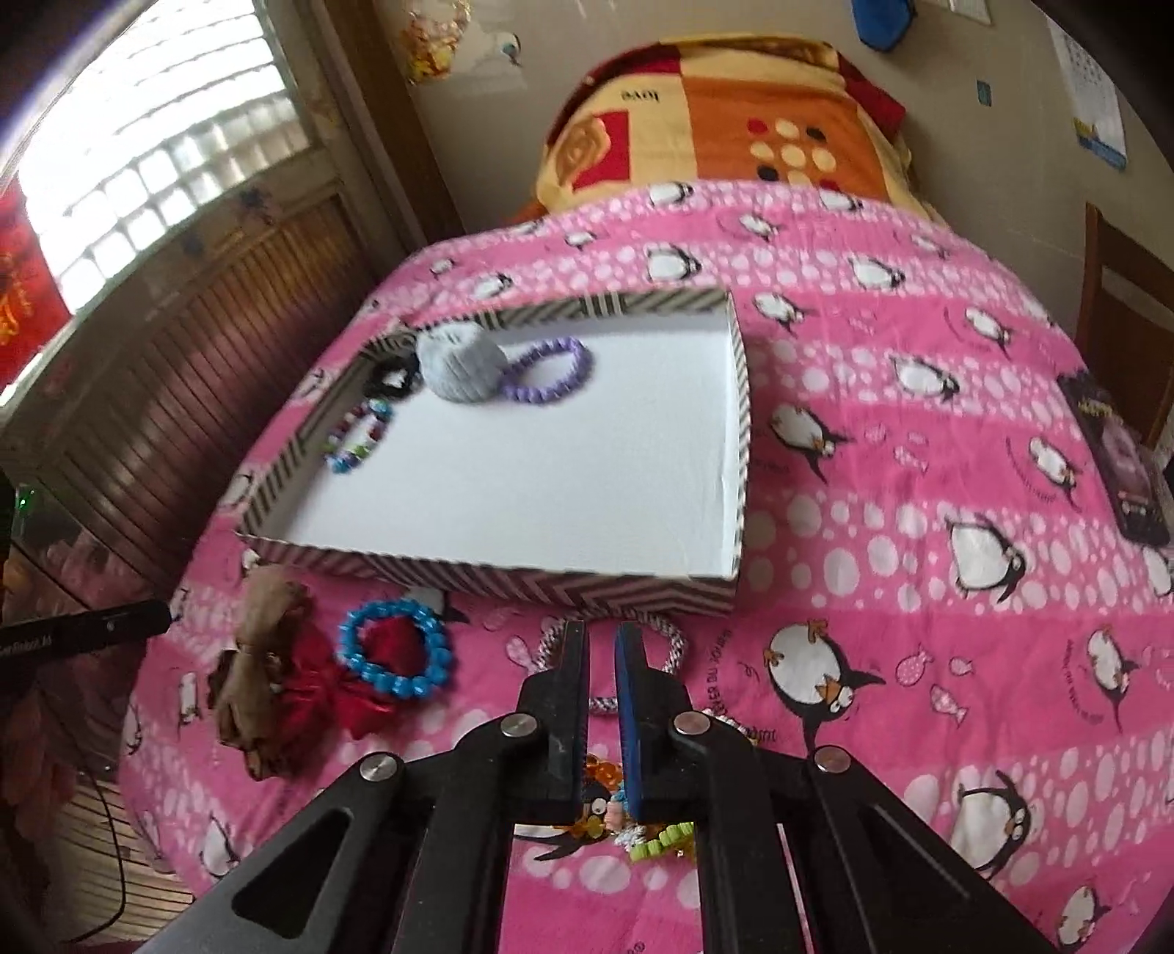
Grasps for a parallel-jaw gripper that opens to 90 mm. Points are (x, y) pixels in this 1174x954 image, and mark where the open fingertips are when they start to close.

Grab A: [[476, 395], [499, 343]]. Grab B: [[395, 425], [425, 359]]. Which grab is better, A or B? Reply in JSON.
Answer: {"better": "A", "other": "slips"}

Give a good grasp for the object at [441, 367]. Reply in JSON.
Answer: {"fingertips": [[412, 382], [517, 352]]}

